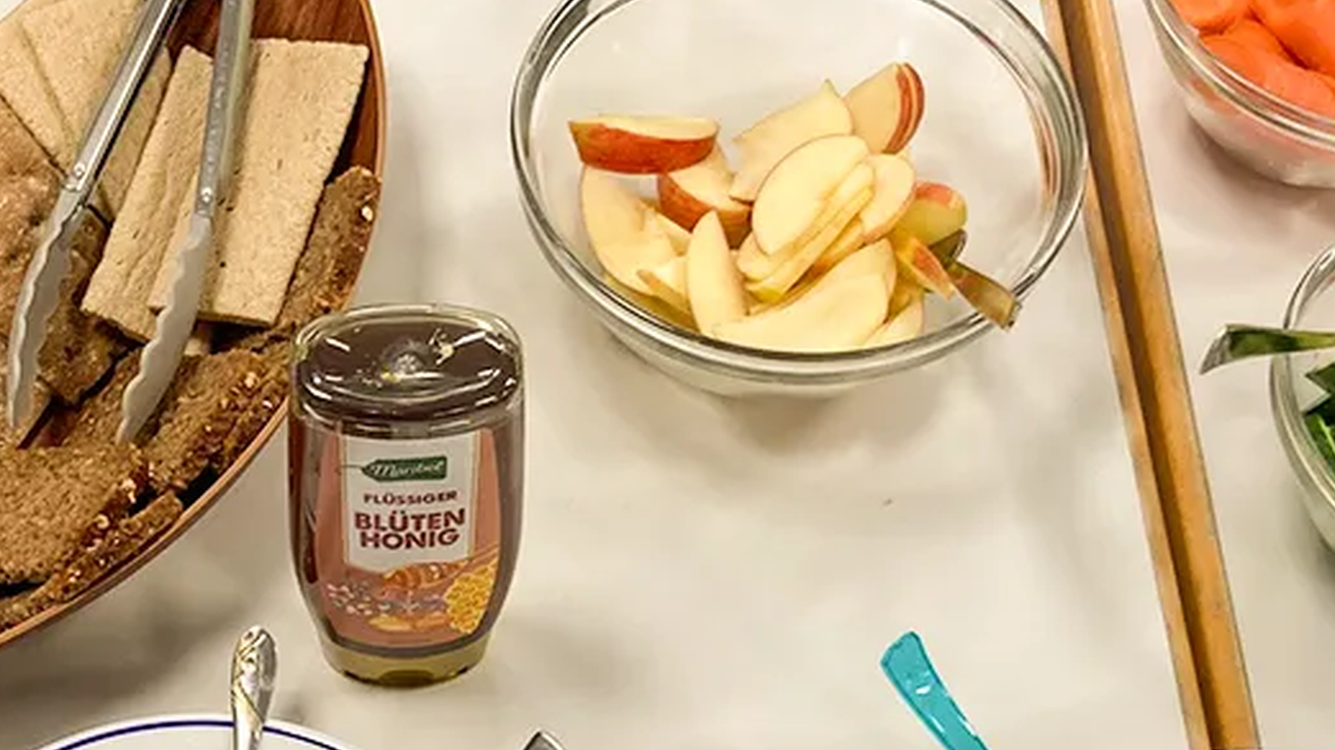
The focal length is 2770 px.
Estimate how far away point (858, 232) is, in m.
0.918
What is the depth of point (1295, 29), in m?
0.986
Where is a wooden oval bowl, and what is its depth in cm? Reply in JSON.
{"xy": [275, 16], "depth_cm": 96.5}
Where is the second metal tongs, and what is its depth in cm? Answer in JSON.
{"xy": [219, 134], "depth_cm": 90.9}
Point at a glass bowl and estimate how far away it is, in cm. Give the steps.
Position in the image: (774, 55)
Edge pixels: (519, 83), (1079, 139)
Size in the image = √((1079 - 519)² + (139 - 83)²) = 563 px
Actual size ≈ 20.3 cm
Depth = focal length · actual size / size in the image = 2770 · 20.3 / 563 = 99.9 cm
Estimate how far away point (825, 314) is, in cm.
90.7
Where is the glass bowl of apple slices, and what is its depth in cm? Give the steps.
Position in the image: (792, 157)
Edge pixels: (514, 129), (1079, 181)
Size in the image = √((1079 - 514)² + (181 - 129)²) = 567 px
Actual size ≈ 19.7 cm
Depth = focal length · actual size / size in the image = 2770 · 19.7 / 567 = 96.2 cm
